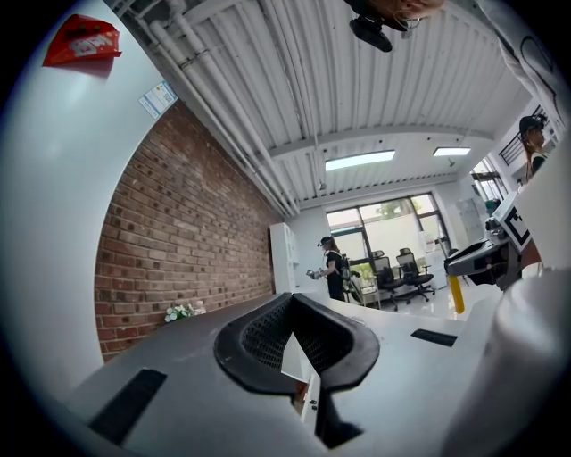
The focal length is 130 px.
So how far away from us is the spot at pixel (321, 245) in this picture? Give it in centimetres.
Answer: The depth is 227.0 cm.
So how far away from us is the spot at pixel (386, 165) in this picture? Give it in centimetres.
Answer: The depth is 245.8 cm.
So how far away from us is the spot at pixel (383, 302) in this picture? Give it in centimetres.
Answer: The depth is 238.2 cm.
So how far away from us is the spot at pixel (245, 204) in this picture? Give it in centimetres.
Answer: The depth is 175.6 cm.
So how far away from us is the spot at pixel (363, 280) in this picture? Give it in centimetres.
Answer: The depth is 294.7 cm.
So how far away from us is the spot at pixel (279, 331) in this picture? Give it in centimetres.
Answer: The depth is 8.4 cm.
